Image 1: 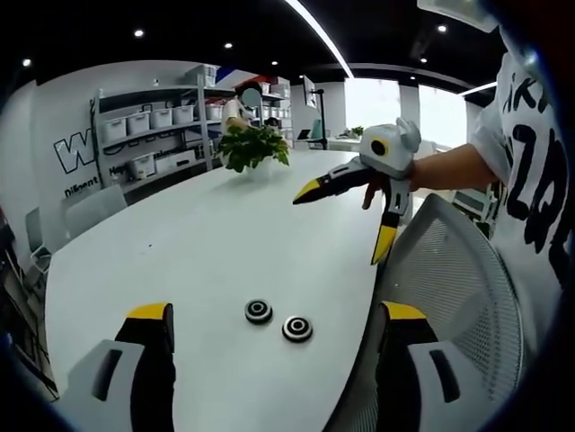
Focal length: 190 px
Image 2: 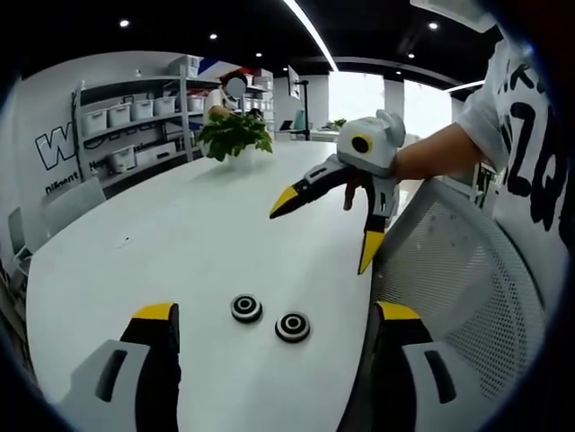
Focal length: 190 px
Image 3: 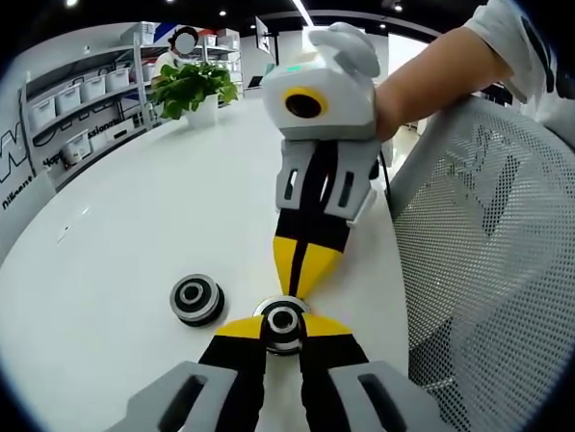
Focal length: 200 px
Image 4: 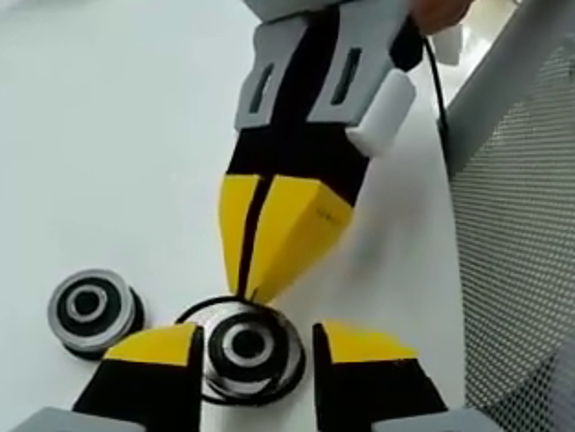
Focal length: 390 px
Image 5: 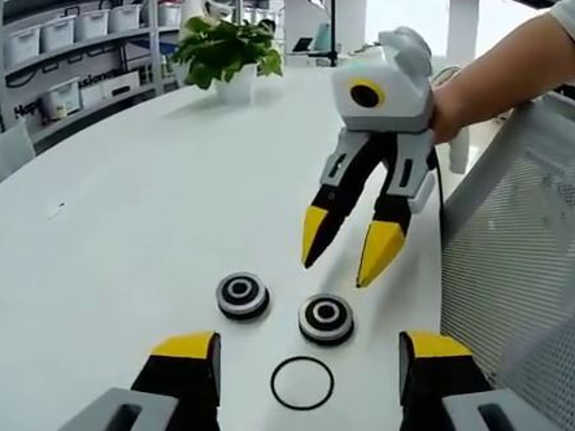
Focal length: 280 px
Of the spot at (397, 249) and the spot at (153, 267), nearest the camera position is the spot at (397, 249).
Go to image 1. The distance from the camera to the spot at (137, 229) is 0.571 metres.
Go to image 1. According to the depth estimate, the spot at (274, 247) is 0.453 metres from the camera.
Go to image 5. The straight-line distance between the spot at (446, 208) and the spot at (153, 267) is 0.366 metres.
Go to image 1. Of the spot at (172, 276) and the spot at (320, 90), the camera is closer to the spot at (172, 276).
